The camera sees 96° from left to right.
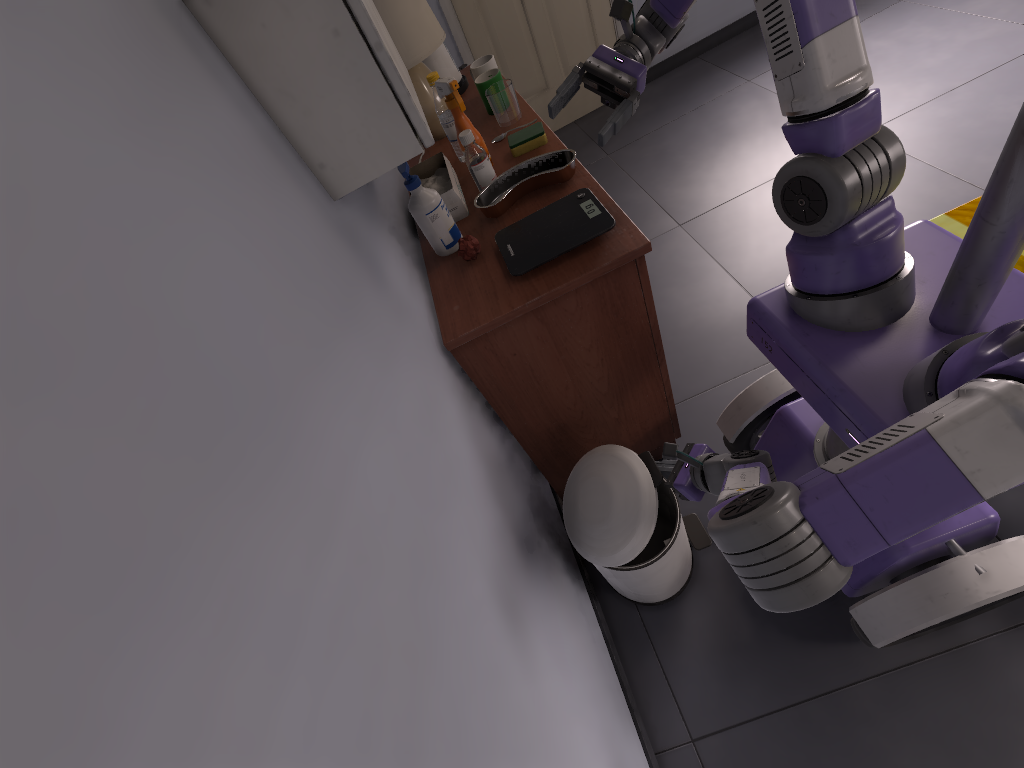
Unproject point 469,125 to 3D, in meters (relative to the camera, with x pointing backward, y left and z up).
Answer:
(-1.130, 0.104, 0.630)

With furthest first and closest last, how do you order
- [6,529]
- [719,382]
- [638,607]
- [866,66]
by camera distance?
[719,382] > [638,607] > [866,66] > [6,529]

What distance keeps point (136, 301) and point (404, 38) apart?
1.254m

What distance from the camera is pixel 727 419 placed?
1138 millimetres

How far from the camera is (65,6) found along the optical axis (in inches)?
12.48

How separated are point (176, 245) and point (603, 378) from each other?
0.887m

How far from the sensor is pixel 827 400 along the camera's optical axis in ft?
2.123

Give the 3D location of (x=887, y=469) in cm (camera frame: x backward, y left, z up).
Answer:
(-39.7, -32.1, -7.3)

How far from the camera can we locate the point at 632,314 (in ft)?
3.131

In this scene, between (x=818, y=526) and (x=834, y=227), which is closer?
(x=818, y=526)

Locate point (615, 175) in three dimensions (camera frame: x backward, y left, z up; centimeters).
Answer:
(-239.5, -53.4, 107.6)

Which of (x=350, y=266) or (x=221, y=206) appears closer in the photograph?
(x=221, y=206)

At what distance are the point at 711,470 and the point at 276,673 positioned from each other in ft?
2.261

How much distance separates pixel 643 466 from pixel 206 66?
0.879 meters

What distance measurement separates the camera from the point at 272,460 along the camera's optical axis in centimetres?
30.9

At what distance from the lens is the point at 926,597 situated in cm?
76.8

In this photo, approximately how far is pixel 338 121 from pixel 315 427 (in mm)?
452

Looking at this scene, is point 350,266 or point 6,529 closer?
point 6,529

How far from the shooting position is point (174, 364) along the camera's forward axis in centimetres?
26.7

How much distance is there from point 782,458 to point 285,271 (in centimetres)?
103.9

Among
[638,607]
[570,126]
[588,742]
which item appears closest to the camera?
[588,742]

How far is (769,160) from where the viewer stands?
2.025m

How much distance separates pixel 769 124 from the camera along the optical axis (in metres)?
2.167
